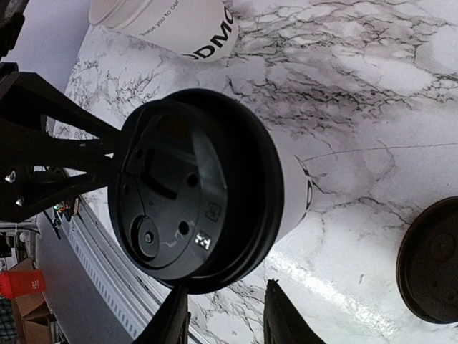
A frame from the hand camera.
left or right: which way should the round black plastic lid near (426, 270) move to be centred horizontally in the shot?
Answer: left
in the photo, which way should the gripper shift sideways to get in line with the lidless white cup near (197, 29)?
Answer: left
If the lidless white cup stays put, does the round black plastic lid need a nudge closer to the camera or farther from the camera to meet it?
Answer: farther
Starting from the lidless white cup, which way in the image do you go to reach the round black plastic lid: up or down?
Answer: down
